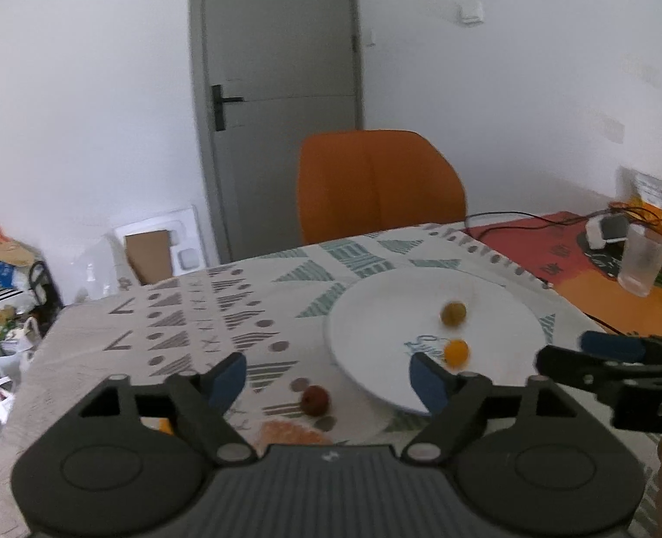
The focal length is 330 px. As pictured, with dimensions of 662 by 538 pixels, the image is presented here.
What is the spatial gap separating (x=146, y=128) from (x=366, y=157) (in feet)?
3.807

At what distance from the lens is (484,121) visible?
3.123ft

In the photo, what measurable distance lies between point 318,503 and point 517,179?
43.48 inches

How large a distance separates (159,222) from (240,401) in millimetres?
1491

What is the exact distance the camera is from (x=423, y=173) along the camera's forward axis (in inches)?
32.57

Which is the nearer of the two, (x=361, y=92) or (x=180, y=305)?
(x=180, y=305)

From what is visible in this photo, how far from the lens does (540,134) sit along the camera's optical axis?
76.3 cm

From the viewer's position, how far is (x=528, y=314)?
0.281 m

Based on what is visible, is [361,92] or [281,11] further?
[361,92]

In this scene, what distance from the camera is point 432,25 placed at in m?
0.982

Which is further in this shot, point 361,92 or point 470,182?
point 361,92

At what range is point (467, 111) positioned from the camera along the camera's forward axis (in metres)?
1.013

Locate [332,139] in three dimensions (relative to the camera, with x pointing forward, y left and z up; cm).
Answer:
(76.0, -0.4, 32.2)

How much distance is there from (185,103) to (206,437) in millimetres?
1644

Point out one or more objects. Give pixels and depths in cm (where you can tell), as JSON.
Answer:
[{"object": "broad white plate", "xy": [376, 304], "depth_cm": 33.5}, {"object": "orange chair", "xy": [378, 186], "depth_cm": 82.3}, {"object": "clear plastic cup", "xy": [642, 264]}, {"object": "small dark red fruit", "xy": [315, 400], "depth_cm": 23.4}, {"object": "tabletop", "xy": [89, 333], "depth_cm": 33.5}]

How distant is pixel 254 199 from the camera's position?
1635 millimetres

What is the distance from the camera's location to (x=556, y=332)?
0.983 ft

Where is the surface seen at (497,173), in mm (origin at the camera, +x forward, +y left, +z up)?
(980, -573, 334)
